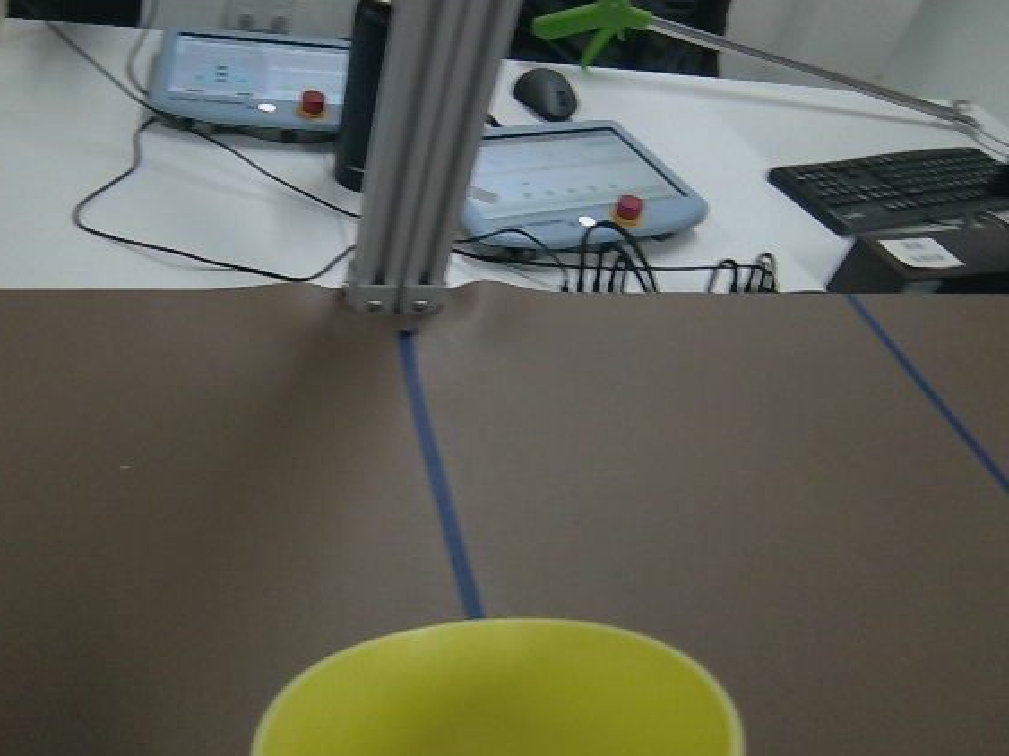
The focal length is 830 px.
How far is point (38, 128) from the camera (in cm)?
83.9
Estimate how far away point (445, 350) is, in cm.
55.9
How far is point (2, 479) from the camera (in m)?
0.43
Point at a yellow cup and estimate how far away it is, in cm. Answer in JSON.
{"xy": [529, 722], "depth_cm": 16.4}
